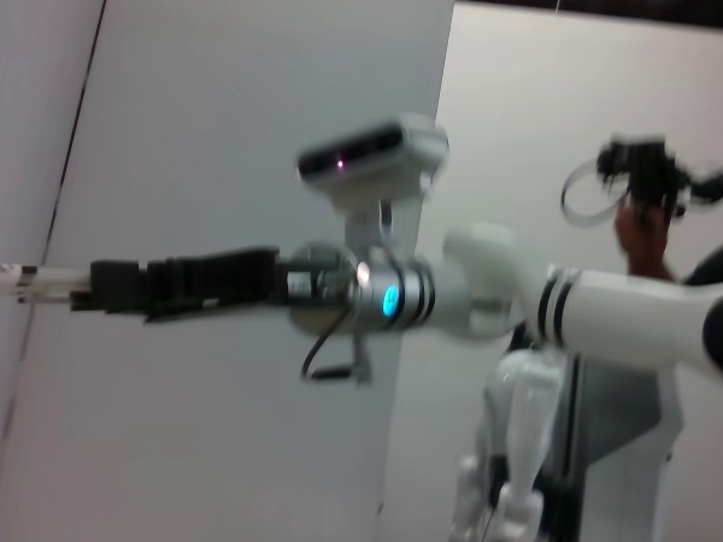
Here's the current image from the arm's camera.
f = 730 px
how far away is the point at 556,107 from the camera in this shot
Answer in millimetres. 2689 mm.
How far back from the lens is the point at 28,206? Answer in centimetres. 74.0 cm.
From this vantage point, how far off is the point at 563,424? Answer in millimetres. 1959 mm.
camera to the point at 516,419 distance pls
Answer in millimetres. 1840 mm.
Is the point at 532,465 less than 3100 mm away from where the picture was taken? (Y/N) Y.
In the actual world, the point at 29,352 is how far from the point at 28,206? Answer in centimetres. 15.7 cm.
